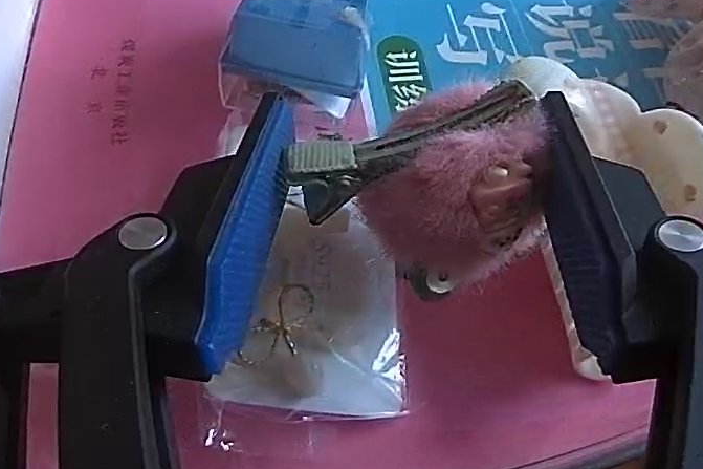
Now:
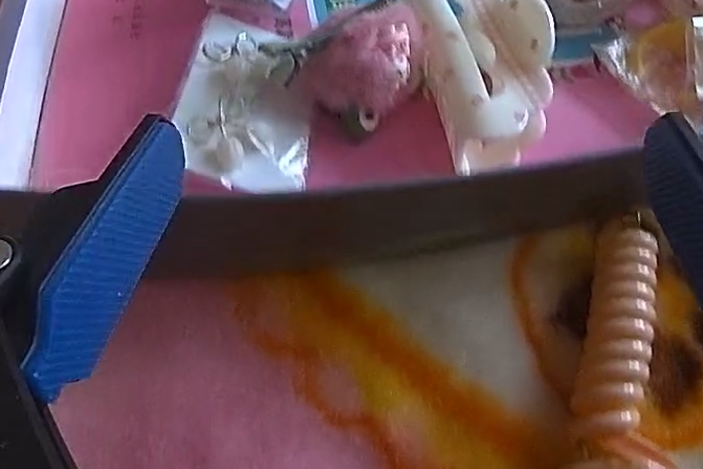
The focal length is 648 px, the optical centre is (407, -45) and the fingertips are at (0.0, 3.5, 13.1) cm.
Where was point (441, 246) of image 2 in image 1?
out of view
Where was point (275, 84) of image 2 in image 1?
[342, 248]
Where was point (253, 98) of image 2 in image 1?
[322, 283]
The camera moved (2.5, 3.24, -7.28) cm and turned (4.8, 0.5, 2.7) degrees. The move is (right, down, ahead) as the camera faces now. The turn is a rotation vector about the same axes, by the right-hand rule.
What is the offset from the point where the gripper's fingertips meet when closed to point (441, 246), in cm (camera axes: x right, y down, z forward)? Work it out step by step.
Match in image 1: out of view, so can't triangulate
Estimated depth ≈ 15.9 cm
Right of the camera ≈ 0.9 cm
Down from the camera ≈ 7.7 cm
From the fingertips = (right, down, depth) − fingertips = (0.9, 7.7, 15.9) − (0.0, 3.5, 13.1) = (0.9, 4.2, 2.8) cm
Between the fingers? no
